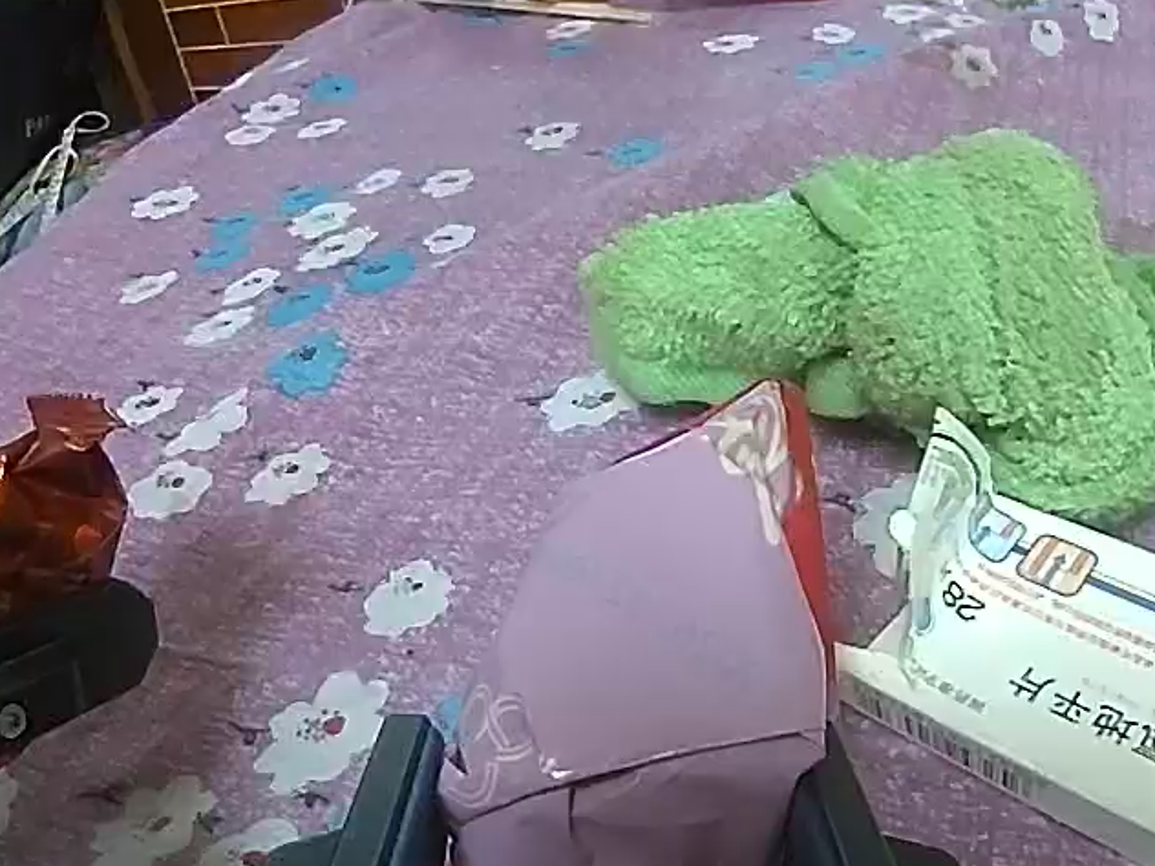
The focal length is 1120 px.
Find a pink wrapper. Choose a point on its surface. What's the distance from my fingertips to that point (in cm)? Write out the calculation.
Where the fingertips would meet: pixel (609, 766), depth ≈ 12.9 cm
Pink wrapper: pixel (667, 658), depth ≈ 10.9 cm
Ahead = object depth − fingertip depth = 10.9 − 12.9 = -2.0 cm
Right of the fingertips ≈ 0.6 cm
Down from the fingertips ≈ -1.7 cm
Straight-line distance = √(ahead² + right² + down²) = √((-2.0)² + 0.6² + (-1.7)²) = 2.7 cm
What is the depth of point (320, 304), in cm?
32.4
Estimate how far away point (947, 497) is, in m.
0.177
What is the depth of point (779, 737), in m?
0.104
